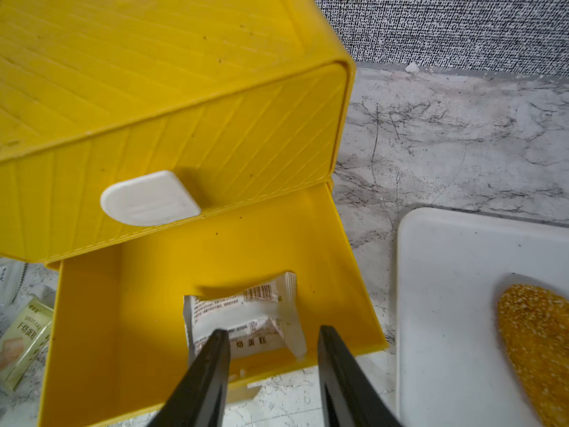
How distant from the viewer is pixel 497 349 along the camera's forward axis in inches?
9.35

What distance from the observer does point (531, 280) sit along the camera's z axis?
0.852 ft

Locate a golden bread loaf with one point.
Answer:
[568, 351]

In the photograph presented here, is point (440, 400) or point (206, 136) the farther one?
point (440, 400)

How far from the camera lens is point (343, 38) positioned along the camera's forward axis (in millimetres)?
432

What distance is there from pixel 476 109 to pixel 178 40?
1.404ft

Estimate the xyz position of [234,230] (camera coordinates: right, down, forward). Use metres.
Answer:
(-0.045, 0.014, 0.213)

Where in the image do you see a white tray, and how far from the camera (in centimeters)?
[457, 278], 26.5 centimeters

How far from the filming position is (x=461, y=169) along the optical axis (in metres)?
0.322

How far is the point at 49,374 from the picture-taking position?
128 mm

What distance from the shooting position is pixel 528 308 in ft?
0.740

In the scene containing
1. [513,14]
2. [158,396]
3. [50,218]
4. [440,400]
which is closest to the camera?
[50,218]

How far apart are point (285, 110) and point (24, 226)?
0.414ft

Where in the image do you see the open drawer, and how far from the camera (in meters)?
(116,332), 0.181 meters

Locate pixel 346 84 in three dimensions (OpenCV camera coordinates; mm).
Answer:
(22, -44, 86)

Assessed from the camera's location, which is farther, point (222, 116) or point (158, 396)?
point (158, 396)

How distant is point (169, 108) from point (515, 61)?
55.1 centimetres

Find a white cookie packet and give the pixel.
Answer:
(246, 314)

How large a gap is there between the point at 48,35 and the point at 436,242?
350mm

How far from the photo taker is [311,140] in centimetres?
10.6

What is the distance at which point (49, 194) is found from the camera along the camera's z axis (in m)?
0.091
